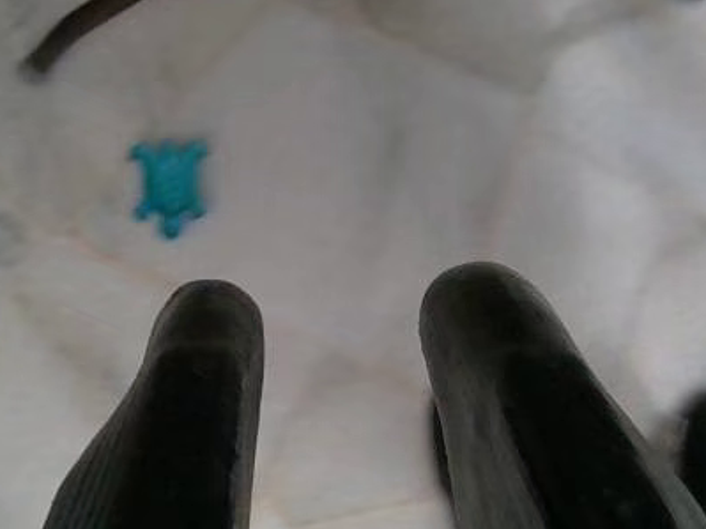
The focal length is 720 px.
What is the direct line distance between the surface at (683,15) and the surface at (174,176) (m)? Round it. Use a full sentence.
The actual distance between the surface at (683,15) and the surface at (174,176) is close to 0.49 meters.

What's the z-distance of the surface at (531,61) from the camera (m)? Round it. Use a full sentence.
The surface at (531,61) lies at roughly 0.69 meters from the camera.

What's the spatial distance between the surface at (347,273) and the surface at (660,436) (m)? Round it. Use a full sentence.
The Euclidean distance from the surface at (347,273) to the surface at (660,436) measures 0.31 meters.

